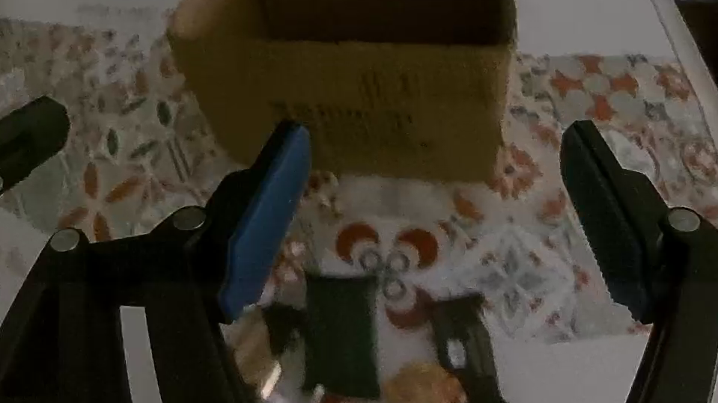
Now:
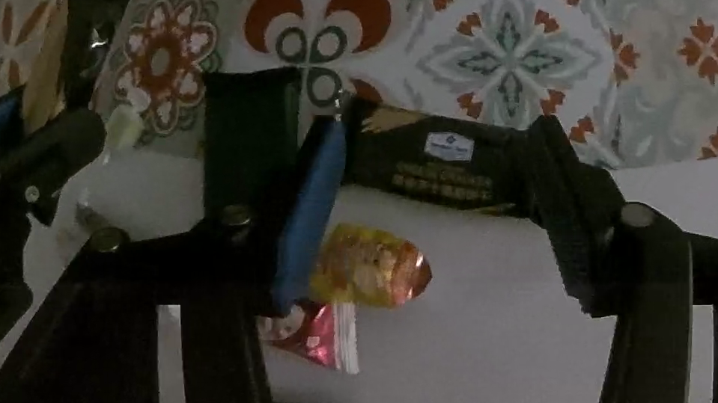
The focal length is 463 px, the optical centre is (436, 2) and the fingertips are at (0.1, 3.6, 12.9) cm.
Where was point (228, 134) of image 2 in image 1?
[329, 313]
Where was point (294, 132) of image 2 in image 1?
[374, 317]
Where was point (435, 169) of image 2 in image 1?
[468, 339]
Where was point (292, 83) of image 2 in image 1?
[373, 286]
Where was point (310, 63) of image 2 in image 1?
[384, 274]
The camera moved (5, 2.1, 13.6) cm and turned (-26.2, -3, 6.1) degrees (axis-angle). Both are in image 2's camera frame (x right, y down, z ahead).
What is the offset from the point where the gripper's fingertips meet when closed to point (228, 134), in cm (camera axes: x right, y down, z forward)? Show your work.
Match in image 1: (329, 313)
Lens distortion: significant, but it mostly cancels in the depth
Without the rotation = (329, 313) rotated by (26.2, 3, -6.1) degrees = (388, 70)
Shift in x = 388 - 228 = 160 px
Pixels from centre = 388 - 436 = -48 px
Depth = (focal length * move right - pixels from centre * move ahead) / shift = (463 * 5 - (-48) * 13.6) / 160 = (2315 - (-652.8)) / 160 = 2967.8 / 160 = 18.5 cm
Right of the camera ~ -9.2 cm
Down from the camera ~ 5.9 cm
From the fingertips = (right, down, depth) - fingertips = (-9.2, 5.9, 18.5) - (0.1, 3.6, 12.9) = (-9.3, 2.3, 5.6) cm
Between the fingers? no
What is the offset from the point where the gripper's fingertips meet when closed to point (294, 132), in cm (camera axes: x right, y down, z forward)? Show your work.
Match in image 1: (374, 317)
Lens distortion: significant, but it mostly cancels in the depth
Without the rotation = (374, 317) rotated by (26.2, 3, -6.1) degrees = (425, 70)
Shift in x = 425 - 294 = 131 px
Pixels from centre = 425 - 436 = -11 px
Depth = (focal length * move right - pixels from centre * move ahead) / shift = (463 * 5 - (-11) * 13.6) / 131 = (2315 - (-149.6)) / 131 = 2464.6 / 131 = 18.8 cm
Right of the camera ~ -6.2 cm
Down from the camera ~ 5.7 cm
From the fingertips = (right, down, depth) - fingertips = (-6.2, 5.7, 18.8) - (0.1, 3.6, 12.9) = (-6.3, 2.1, 5.9) cm
Between the fingers? no
